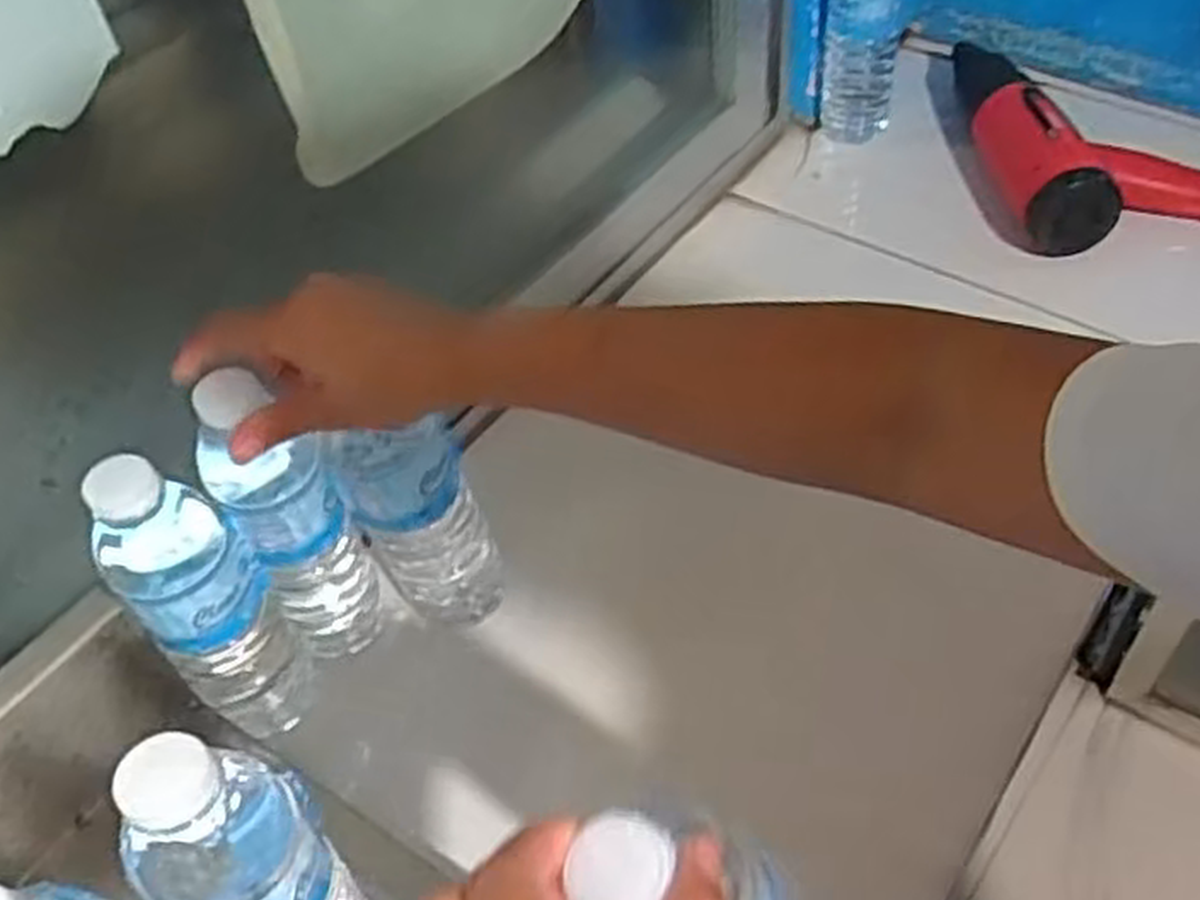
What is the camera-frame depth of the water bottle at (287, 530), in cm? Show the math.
Edge pixels: (201, 378), (373, 640)
Real size across the line of sight ≈ 17.3 cm
Apparent size = √((373 - 201)² + (640 - 378)²) = 313 px
Focal length ≈ 1080 px
Distance from the camera = focal length × real size / apparent size = 1080 × 17.3 / 313 = 59.7 cm
